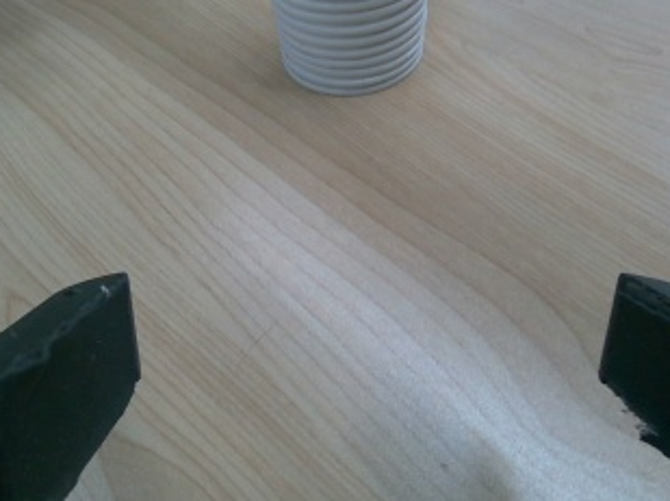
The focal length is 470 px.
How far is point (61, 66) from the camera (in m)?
0.260
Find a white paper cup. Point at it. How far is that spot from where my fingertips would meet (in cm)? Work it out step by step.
Where the fingertips would meet: pixel (363, 287), depth: about 11.2 cm
White paper cup: pixel (352, 40), depth: about 20.0 cm
Ahead = object depth - fingertip depth = 20.0 - 11.2 = 8.8 cm
Right of the fingertips: about 0.2 cm
Down from the fingertips: about -10.0 cm
Distance = sqrt(ahead^2 + right^2 + down^2) = sqrt(8.8^2 + 0.2^2 + (-10.0)^2) = 13.3 cm
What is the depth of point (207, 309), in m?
0.171
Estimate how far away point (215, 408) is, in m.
0.151
